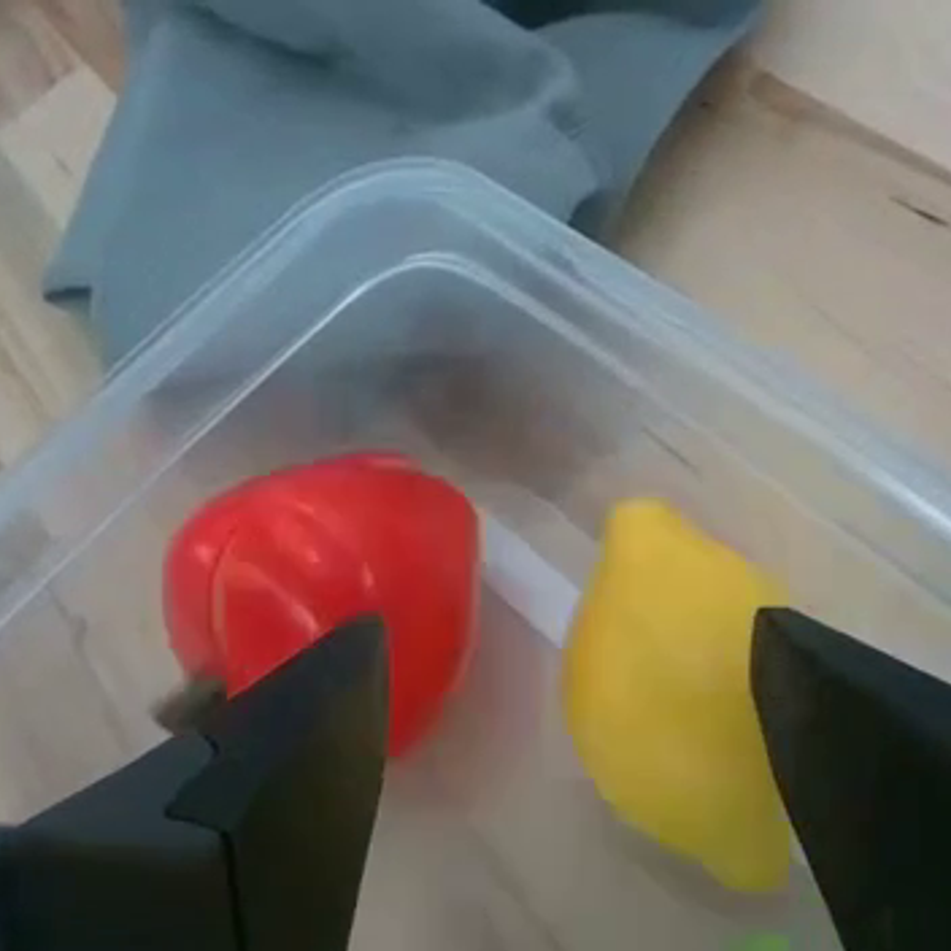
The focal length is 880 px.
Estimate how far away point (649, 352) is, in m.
0.128
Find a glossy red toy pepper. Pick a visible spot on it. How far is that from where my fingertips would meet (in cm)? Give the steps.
Where the fingertips would meet: pixel (576, 642), depth ≈ 10.9 cm
Glossy red toy pepper: pixel (339, 538), depth ≈ 14.2 cm
Forward = object depth - fingertip depth = 14.2 - 10.9 = 3.3 cm
Right of the fingertips ≈ -3.5 cm
Down from the fingertips ≈ -1.1 cm
Straight-line distance = √(forward² + right² + down²) = √(3.3² + (-3.5)² + (-1.1)²) = 4.9 cm
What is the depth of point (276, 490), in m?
0.148
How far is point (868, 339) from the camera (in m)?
0.191
